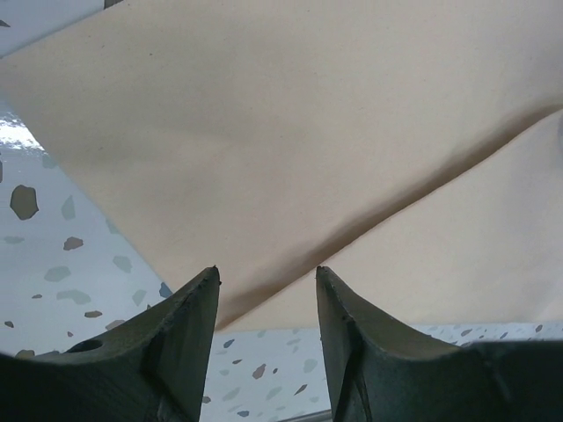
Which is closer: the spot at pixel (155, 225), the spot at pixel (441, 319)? the spot at pixel (155, 225)
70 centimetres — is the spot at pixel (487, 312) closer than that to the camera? yes
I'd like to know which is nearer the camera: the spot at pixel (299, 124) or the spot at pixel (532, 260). the spot at pixel (299, 124)
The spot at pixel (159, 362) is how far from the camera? 7.3 centimetres
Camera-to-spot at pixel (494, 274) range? 41.5 centimetres
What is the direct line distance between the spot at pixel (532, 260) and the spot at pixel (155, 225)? 45.8 centimetres
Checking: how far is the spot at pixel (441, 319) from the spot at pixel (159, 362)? 41.8 centimetres
